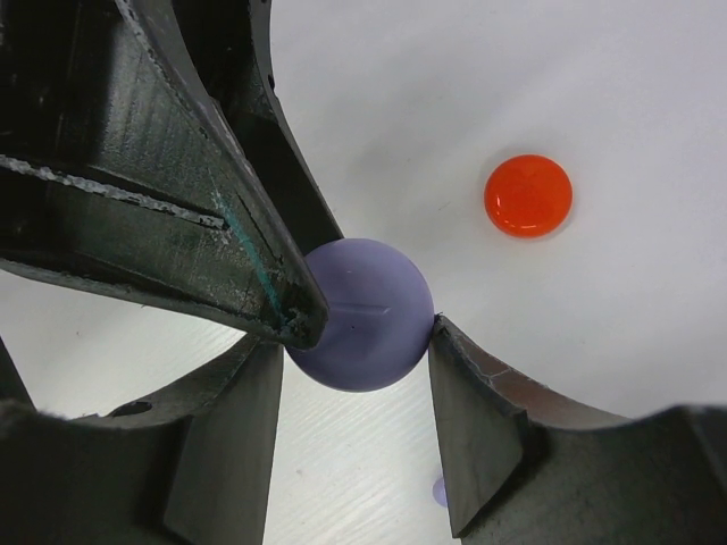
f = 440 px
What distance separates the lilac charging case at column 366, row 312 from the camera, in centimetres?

13.0

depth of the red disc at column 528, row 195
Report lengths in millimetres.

255

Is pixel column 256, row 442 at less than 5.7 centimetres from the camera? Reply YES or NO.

NO

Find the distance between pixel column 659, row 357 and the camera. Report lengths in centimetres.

24.7

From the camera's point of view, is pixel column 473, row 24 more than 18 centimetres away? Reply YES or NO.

YES

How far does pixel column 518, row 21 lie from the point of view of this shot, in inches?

11.1

